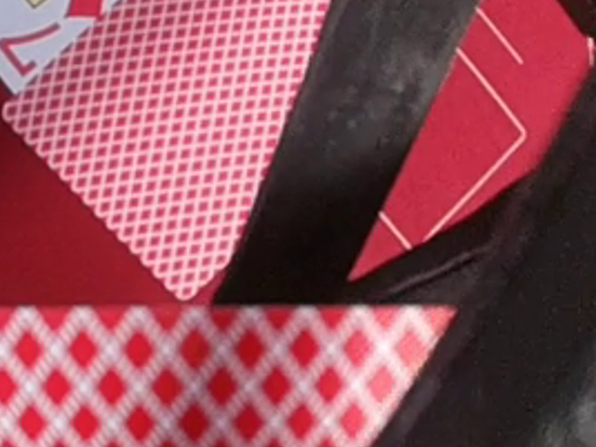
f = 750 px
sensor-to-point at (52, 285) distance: 167 mm
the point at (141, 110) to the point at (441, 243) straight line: 103 mm
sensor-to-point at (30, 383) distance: 51 mm
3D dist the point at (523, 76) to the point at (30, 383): 172 mm
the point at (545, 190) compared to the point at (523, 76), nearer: the point at (545, 190)
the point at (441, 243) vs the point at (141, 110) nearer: the point at (441, 243)
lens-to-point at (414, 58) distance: 72 mm
